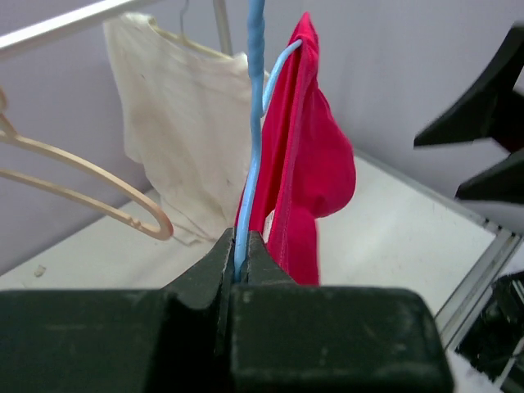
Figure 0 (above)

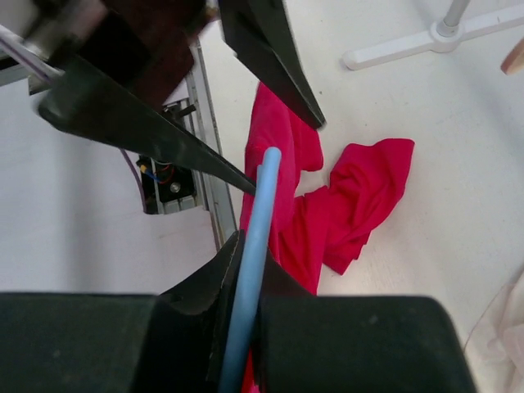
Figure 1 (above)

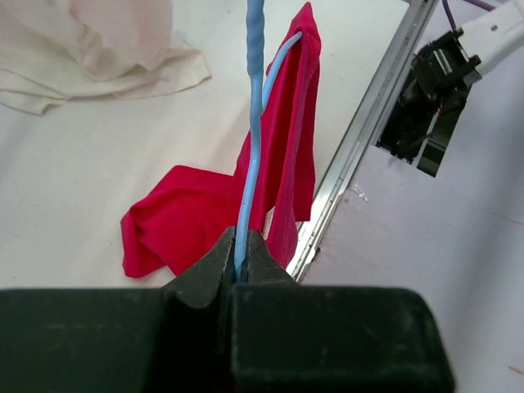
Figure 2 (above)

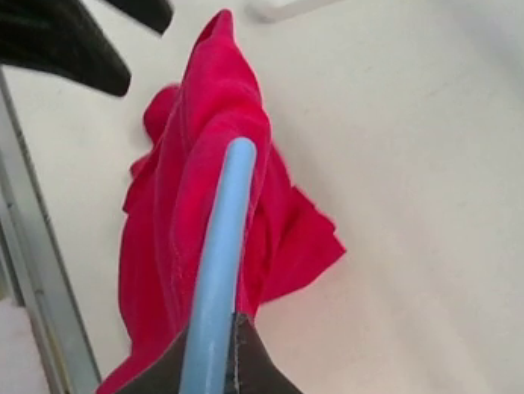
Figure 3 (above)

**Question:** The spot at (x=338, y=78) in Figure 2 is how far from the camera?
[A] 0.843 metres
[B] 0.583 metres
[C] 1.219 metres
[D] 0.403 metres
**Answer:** [B] 0.583 metres

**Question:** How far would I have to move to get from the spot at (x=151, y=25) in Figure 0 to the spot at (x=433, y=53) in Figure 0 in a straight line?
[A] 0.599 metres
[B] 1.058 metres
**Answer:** [A] 0.599 metres

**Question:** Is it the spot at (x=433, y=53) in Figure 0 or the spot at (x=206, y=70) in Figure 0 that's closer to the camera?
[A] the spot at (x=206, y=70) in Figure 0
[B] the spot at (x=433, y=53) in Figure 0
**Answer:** [A] the spot at (x=206, y=70) in Figure 0

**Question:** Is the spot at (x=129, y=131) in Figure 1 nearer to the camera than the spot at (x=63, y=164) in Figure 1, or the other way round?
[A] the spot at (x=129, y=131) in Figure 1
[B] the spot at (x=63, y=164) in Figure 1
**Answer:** [A] the spot at (x=129, y=131) in Figure 1

